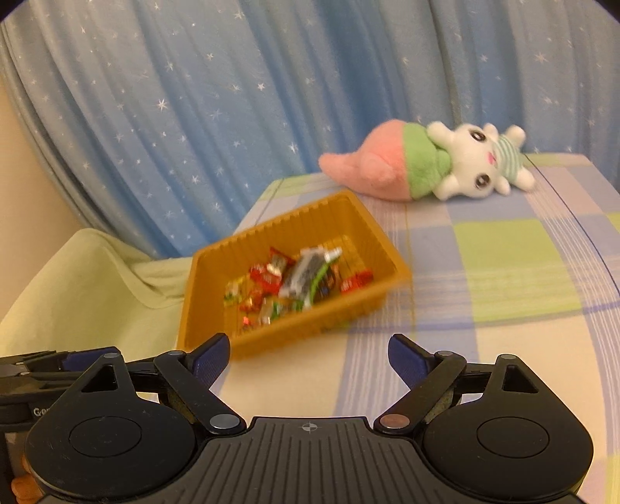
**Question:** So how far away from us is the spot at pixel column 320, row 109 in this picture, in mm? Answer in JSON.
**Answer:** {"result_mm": 615}

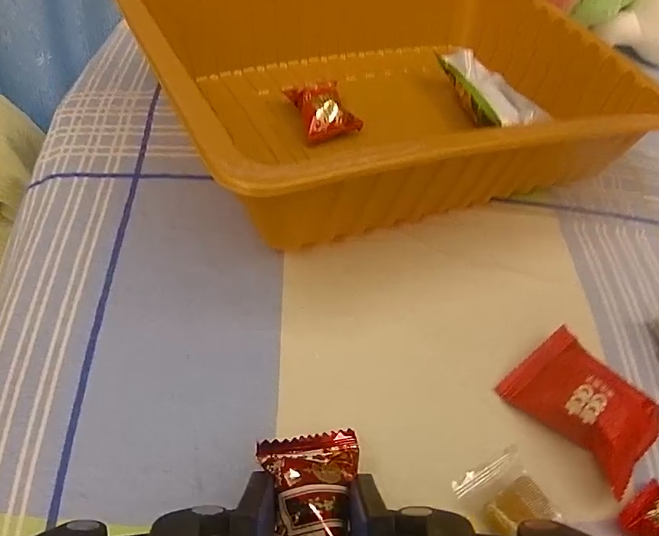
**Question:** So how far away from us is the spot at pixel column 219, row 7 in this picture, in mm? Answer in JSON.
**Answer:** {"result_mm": 322}

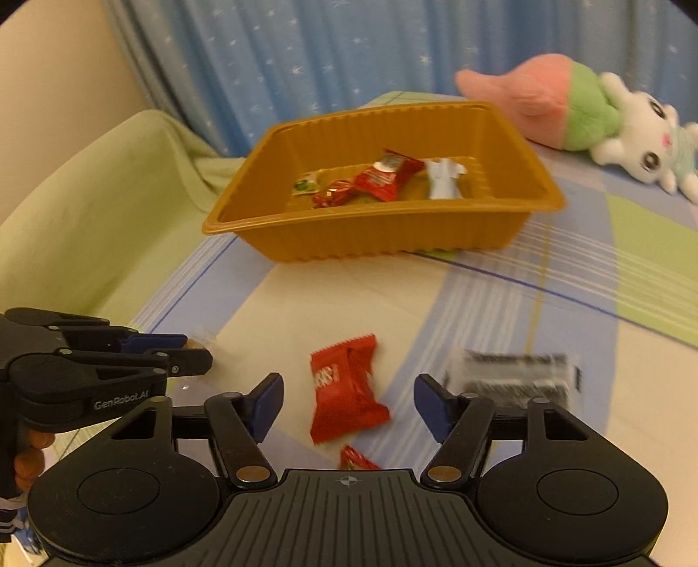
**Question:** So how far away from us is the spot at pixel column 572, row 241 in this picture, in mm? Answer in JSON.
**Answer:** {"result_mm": 242}

